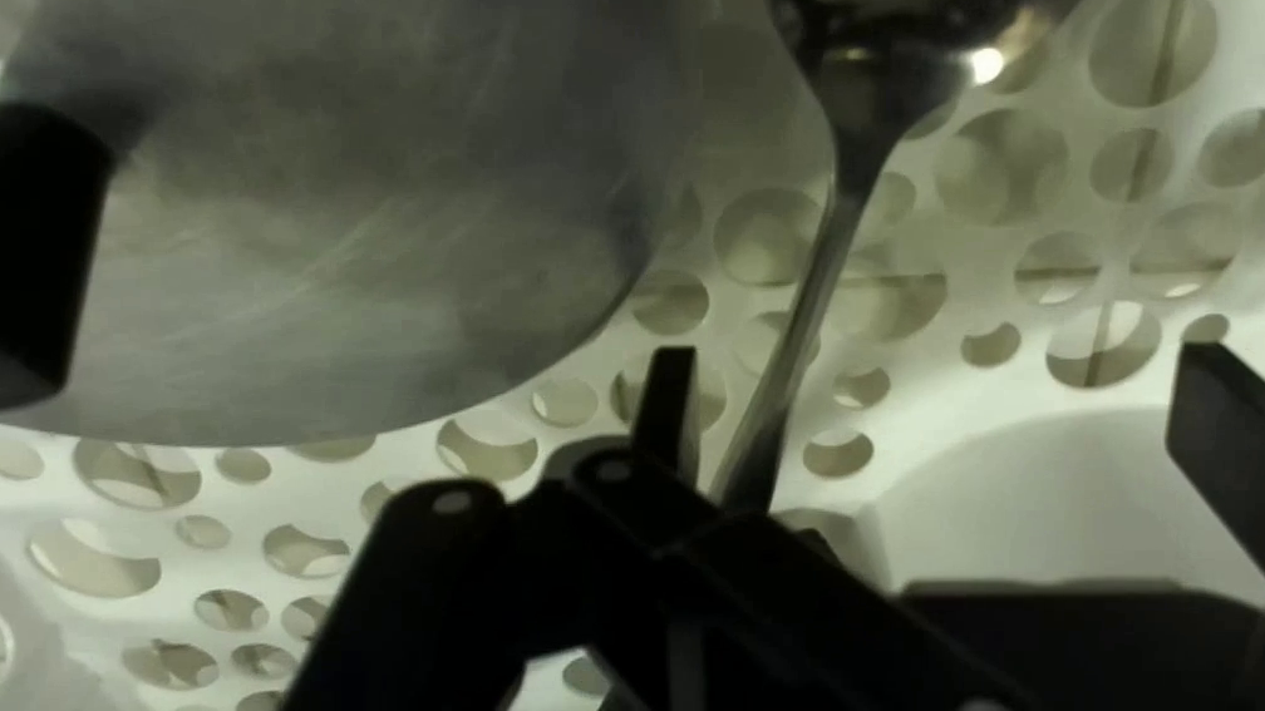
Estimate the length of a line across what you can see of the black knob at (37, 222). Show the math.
True span ≈ 3.5 cm
Edge pixels: (37, 105), (37, 401)
Apparent span = 401 - 105 = 296 px
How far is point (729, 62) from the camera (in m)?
0.164
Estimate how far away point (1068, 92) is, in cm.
17.1
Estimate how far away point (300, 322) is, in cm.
13.8
